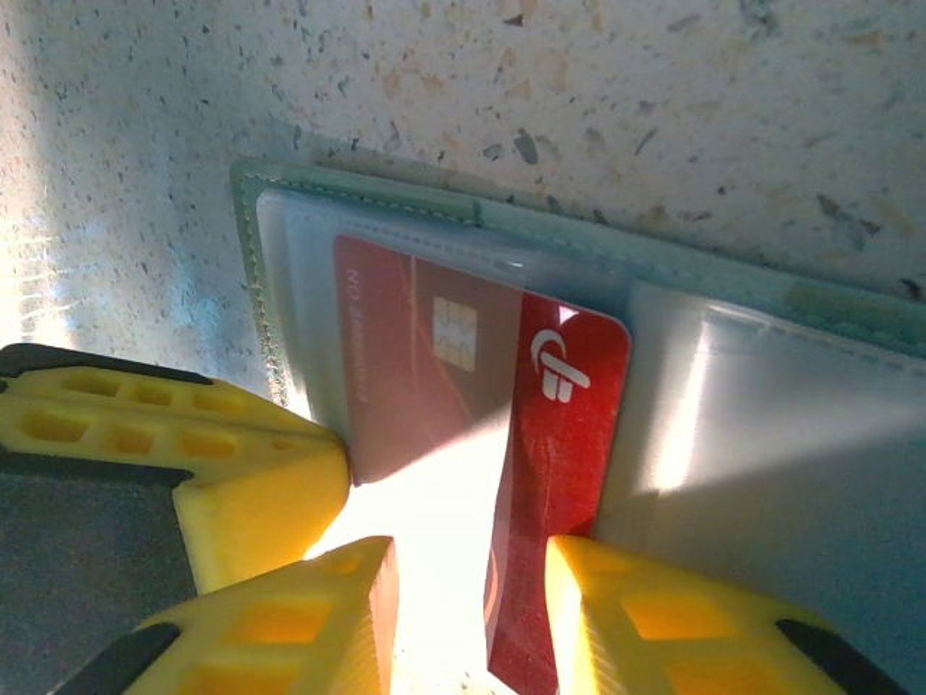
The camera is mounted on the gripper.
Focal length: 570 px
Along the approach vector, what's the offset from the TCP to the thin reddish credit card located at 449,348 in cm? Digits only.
1.8
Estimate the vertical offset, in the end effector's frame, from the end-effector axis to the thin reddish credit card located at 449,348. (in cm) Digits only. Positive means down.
-3.1
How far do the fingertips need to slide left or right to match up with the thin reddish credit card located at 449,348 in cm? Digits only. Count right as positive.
-0.4
